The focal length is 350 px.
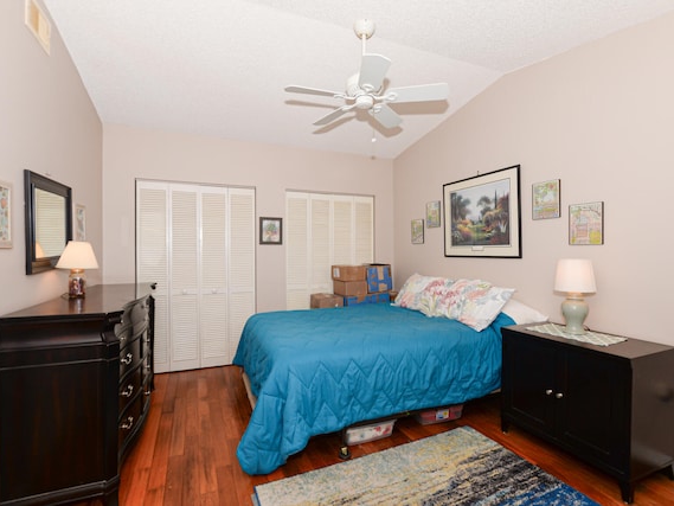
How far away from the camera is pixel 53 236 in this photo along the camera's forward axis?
2.35 meters

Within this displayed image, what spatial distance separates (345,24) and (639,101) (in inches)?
79.8

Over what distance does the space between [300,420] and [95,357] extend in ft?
3.85

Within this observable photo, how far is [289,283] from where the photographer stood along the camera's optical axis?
4428 millimetres

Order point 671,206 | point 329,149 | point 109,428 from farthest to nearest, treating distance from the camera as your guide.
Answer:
1. point 329,149
2. point 671,206
3. point 109,428

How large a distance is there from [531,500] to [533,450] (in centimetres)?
57

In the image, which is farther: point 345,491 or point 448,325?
point 448,325

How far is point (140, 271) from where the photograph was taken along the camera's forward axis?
148 inches

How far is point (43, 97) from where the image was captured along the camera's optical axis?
219 cm

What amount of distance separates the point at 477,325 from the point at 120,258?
355 centimetres

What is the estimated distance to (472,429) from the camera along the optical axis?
2.62 m

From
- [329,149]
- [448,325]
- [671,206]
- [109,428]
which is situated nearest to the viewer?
[109,428]

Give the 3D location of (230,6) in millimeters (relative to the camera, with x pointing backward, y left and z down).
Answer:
(-2318, 712, -1642)

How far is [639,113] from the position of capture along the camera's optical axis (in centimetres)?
230

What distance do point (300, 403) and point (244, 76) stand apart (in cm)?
267

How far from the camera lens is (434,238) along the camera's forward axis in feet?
13.7

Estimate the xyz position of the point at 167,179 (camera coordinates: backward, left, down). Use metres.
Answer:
(-3.82, 1.87, -0.81)

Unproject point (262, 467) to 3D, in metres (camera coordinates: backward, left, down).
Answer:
(-2.05, 0.44, 1.27)

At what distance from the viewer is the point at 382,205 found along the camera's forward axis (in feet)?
16.2

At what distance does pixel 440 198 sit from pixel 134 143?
3.42m

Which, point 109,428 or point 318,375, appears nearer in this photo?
point 109,428

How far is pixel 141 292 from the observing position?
2752mm
